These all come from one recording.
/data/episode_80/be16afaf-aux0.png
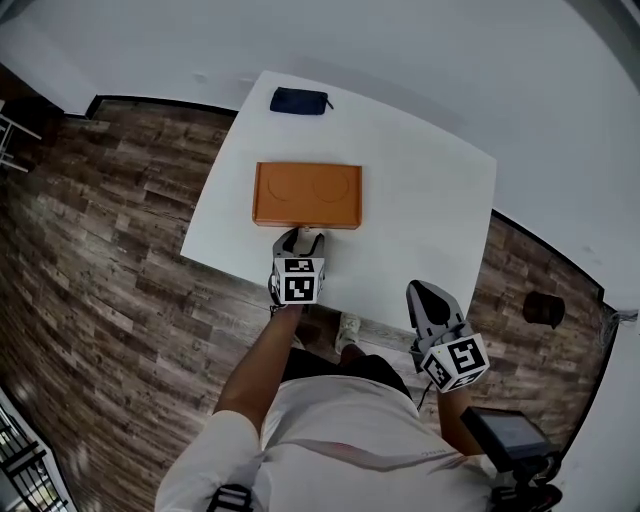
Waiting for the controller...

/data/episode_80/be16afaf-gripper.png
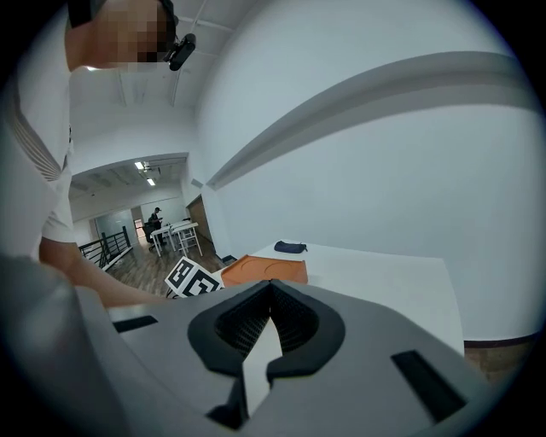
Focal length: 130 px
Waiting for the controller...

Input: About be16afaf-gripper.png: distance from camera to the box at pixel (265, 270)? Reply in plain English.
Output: Close to 39.5 cm.
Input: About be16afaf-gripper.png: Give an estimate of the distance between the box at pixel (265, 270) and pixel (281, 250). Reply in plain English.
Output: Around 26.3 cm.
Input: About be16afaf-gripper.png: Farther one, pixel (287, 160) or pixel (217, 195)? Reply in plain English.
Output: Pixel (217, 195), it's more distant.
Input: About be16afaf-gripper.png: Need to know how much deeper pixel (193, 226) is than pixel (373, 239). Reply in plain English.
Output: 216.4 cm farther.
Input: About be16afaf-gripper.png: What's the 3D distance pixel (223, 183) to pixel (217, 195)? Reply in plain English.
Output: About 36.7 cm apart.
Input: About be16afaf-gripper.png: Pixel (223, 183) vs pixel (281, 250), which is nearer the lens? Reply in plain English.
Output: That's pixel (281, 250).
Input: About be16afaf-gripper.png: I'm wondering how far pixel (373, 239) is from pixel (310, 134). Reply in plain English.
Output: Roughly 71.7 cm.
